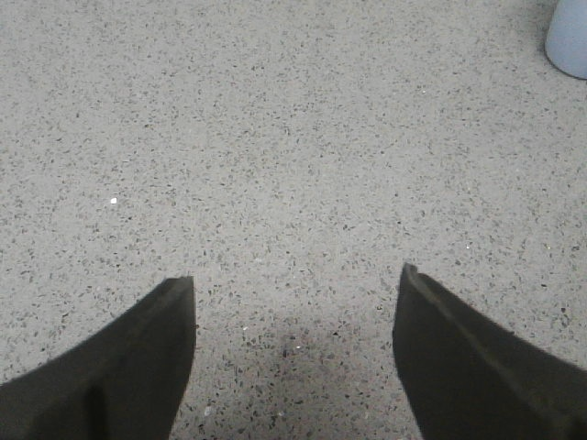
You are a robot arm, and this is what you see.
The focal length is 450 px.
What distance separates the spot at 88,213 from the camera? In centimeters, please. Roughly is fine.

28

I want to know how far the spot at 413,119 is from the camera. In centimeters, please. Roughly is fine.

32

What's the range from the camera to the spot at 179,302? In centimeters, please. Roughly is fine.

10

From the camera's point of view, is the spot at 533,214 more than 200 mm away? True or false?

True.

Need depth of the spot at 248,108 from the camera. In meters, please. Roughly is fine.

0.32

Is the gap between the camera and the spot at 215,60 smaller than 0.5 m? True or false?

True.

